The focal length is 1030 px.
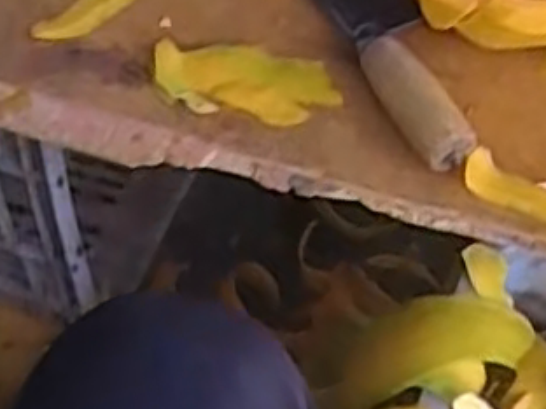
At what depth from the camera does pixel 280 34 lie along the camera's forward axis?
1.899 ft

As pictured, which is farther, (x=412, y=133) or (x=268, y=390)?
(x=412, y=133)

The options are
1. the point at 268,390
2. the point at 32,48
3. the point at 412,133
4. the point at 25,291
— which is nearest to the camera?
the point at 268,390

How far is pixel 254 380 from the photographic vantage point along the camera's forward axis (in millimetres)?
376

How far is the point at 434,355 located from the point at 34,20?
0.936 feet

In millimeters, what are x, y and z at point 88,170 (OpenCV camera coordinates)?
(-161, -30, 917)

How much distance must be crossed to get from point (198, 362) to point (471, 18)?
0.258 meters

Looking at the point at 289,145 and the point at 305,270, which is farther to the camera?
the point at 305,270

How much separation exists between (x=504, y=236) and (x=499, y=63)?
0.385 ft

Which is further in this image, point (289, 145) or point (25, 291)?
point (25, 291)

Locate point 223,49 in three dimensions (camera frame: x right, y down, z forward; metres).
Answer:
(-0.027, -0.085, 0.567)

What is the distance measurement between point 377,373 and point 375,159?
0.110 metres

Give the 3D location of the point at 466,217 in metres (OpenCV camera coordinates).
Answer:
(0.097, 0.007, 0.513)

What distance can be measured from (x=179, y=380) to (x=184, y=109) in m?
0.209

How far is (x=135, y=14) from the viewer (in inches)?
23.21

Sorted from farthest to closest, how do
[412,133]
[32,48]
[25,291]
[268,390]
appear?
[25,291], [32,48], [412,133], [268,390]

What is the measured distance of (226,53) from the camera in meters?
0.567

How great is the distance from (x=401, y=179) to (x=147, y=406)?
20.5 centimetres

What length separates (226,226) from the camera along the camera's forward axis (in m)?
0.886

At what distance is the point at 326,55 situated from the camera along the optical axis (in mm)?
572

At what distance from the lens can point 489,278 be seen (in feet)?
1.845

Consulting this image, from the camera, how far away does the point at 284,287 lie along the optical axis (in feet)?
2.957

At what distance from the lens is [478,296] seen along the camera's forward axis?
0.555 m
